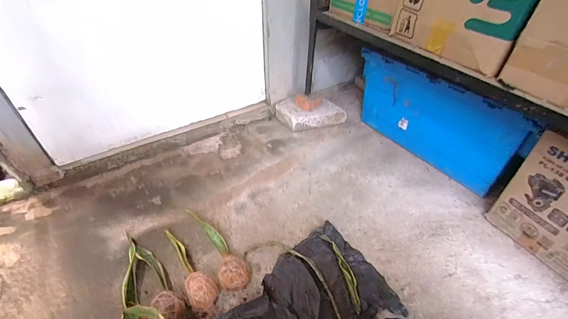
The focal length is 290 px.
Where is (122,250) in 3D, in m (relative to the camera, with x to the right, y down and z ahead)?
(-0.443, 0.251, 0.802)

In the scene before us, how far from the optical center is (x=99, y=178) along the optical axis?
102.9cm

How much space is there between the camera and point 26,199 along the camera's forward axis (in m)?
0.960

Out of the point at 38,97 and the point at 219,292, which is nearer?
the point at 219,292

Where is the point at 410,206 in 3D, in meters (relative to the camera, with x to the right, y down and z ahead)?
(0.395, 0.148, 0.913)

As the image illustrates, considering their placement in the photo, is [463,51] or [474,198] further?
[474,198]

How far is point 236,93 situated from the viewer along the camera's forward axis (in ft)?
4.096

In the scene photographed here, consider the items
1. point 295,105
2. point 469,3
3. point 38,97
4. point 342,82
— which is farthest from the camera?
point 342,82

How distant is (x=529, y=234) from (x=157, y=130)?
1.216m

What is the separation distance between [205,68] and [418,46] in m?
0.758

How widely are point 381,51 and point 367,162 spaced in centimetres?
39.7

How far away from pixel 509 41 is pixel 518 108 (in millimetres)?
206

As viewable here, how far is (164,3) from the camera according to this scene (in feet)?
3.205

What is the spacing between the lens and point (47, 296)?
27.95 inches

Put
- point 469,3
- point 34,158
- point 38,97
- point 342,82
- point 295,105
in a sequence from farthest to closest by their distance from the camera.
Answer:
point 342,82
point 295,105
point 34,158
point 38,97
point 469,3

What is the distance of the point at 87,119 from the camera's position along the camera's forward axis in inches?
37.99

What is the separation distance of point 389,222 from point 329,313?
1.123 ft

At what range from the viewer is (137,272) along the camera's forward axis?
75.2 centimetres

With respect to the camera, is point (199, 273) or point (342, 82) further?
point (342, 82)

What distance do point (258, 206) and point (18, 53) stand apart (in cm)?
76.3

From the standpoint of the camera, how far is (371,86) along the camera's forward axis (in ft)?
3.784

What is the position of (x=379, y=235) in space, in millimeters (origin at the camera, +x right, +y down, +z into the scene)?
(272, 217, 833)

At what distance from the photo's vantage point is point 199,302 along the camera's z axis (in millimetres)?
647
